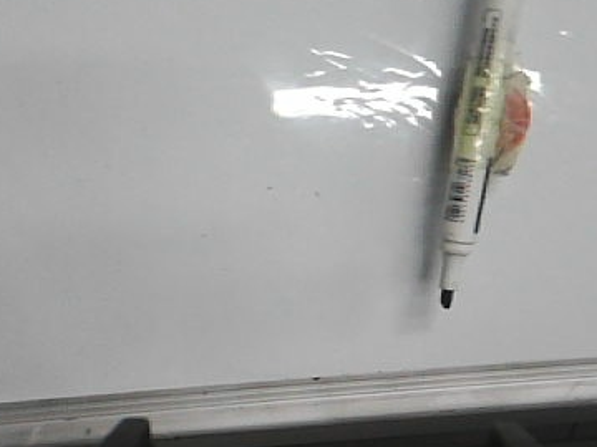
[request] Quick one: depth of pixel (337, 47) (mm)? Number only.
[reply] 303
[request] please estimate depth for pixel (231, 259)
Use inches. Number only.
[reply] 12.4
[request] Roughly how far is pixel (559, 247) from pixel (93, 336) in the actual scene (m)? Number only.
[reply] 0.186
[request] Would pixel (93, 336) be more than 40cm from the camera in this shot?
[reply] No.
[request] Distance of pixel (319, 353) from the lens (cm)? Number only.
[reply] 32.5
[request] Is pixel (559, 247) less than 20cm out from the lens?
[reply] No.
